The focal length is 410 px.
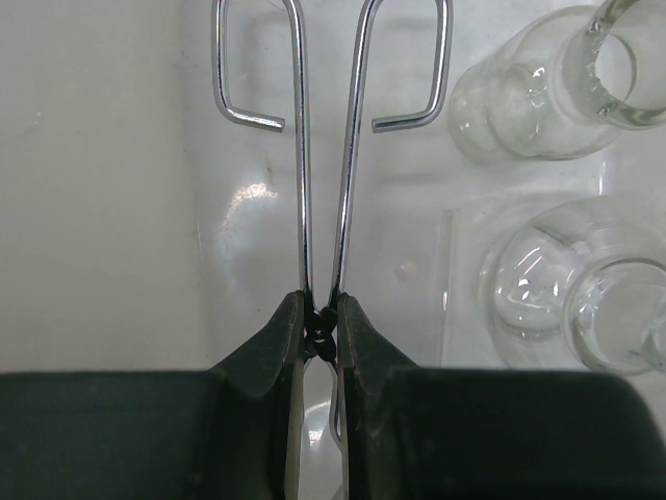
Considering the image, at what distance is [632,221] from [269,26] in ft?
0.613

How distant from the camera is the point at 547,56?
11.3 cm

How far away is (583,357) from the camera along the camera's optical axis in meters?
0.133

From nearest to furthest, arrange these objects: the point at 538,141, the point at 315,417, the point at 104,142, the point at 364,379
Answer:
the point at 364,379 < the point at 538,141 < the point at 104,142 < the point at 315,417

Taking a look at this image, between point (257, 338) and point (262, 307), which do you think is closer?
point (257, 338)

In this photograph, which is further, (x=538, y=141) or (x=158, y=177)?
(x=158, y=177)

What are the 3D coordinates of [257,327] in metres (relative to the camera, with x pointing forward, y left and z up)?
(0.185, 0.032, -0.033)

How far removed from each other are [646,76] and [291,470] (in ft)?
0.411

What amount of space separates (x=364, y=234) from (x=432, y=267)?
3.5cm

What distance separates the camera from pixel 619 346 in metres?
0.124

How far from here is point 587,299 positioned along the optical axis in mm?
130

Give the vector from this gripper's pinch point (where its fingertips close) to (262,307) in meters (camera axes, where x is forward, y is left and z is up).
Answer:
(0.035, 0.027, -0.006)

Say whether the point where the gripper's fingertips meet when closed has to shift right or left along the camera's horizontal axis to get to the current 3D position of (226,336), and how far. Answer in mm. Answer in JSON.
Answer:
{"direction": "left", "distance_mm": 44}

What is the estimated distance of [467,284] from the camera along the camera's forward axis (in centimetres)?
18.9

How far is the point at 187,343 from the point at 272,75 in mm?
123

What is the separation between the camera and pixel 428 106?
172mm

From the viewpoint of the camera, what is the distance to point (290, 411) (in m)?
0.082

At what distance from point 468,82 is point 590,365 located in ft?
0.393

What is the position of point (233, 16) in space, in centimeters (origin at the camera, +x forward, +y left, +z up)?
(16.7, 3.9, 9.8)

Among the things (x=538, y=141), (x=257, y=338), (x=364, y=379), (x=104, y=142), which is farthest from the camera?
(x=104, y=142)

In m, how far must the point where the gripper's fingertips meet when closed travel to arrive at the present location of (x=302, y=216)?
0.045

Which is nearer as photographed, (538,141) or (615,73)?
(615,73)

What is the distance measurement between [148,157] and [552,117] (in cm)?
15.2

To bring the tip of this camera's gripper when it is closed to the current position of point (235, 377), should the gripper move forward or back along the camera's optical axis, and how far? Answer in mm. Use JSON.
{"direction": "back", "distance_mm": 75}

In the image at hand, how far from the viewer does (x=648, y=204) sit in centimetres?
18.9

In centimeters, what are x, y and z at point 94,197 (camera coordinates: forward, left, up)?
(17.3, 10.0, 2.4)

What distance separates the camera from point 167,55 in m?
0.168
